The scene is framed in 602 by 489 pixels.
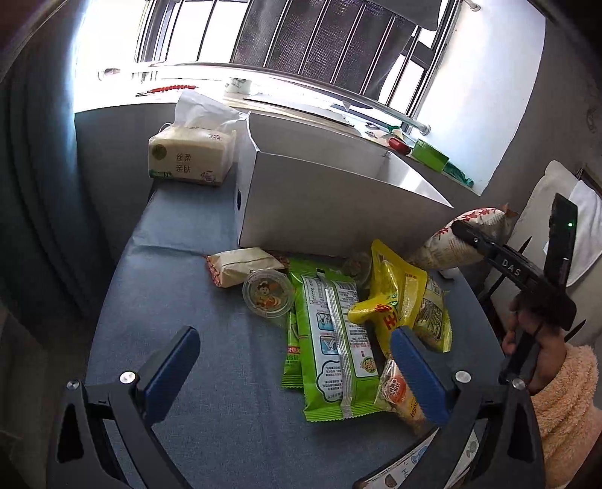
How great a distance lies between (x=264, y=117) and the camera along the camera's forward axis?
32.8cm

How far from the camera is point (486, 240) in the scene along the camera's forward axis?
7.20 inches

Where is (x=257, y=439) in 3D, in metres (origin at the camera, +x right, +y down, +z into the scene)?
(-0.028, 0.132, 0.131)

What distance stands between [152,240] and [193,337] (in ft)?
0.629

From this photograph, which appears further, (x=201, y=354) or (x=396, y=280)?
(x=396, y=280)

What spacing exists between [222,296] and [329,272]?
0.376 feet

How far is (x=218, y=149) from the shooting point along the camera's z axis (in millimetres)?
299

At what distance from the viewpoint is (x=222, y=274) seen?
20.4 centimetres

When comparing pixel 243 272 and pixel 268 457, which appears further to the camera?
pixel 243 272

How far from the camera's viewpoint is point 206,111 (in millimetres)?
314

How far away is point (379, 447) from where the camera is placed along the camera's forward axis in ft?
0.468

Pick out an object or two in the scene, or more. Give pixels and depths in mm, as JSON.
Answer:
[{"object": "green packet", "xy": [331, 339], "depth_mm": 181}]

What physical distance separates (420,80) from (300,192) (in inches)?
41.37

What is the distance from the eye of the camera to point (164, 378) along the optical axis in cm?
6.8

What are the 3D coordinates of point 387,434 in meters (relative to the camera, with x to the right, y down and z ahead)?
(0.082, 0.157, 0.153)

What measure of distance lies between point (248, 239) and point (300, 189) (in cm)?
8.3

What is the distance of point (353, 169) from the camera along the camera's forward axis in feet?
1.390

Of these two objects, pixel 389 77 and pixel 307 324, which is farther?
pixel 389 77
